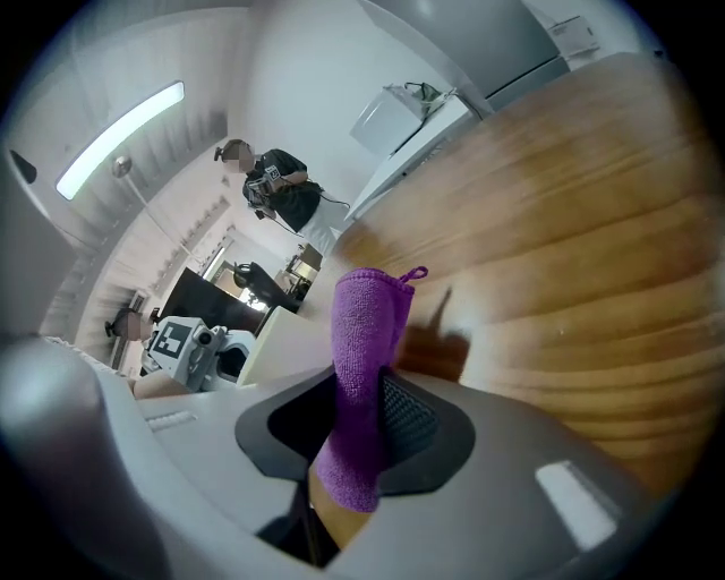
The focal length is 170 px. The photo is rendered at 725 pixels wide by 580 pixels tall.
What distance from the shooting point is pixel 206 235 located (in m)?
2.79

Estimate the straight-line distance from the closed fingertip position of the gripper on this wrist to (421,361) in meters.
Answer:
0.05

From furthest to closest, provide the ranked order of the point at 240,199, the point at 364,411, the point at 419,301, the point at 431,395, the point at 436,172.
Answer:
the point at 240,199 > the point at 436,172 > the point at 419,301 > the point at 364,411 > the point at 431,395

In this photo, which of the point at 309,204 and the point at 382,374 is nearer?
the point at 382,374

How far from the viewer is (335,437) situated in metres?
0.09

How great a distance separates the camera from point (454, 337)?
0.10 metres

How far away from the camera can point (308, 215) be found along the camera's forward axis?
3.716 feet

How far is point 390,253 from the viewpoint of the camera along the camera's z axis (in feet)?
0.78

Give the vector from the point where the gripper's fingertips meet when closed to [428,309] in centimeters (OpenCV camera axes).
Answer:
(6.0, -3.5, 2.2)

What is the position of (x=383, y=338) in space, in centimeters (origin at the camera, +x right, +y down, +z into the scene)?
(1.3, 3.0, 9.9)

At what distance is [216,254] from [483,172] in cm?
501.7

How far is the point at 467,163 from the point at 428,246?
0.16 metres

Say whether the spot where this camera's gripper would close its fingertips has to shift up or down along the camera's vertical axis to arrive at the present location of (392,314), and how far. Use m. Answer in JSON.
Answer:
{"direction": "up", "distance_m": 0.036}

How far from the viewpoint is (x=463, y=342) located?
0.298ft

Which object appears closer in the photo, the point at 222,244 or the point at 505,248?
the point at 505,248

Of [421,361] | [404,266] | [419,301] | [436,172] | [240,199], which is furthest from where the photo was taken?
[240,199]

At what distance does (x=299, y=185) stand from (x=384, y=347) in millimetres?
1277

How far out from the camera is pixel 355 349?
0.10 m

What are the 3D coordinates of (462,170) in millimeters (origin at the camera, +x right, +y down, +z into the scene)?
(142, -165, 193)

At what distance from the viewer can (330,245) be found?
1.26 m

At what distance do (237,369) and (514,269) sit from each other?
1.034ft

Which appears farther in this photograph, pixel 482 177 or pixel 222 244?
pixel 222 244

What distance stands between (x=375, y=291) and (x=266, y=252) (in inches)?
185.83

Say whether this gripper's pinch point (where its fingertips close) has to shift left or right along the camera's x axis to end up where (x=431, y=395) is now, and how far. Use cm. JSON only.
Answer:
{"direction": "right", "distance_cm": 3.7}

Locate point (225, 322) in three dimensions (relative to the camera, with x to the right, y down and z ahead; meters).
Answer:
(-1.342, 0.348, 1.415)

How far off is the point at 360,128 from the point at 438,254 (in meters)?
0.90

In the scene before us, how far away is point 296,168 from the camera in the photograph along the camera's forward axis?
98.9cm
